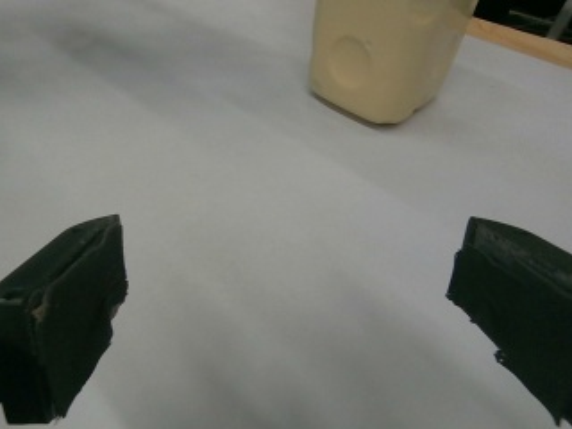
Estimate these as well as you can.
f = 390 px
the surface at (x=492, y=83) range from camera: 12.9 inches
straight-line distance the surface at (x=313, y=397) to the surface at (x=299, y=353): 0.7 inches
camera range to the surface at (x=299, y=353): 6.7 inches
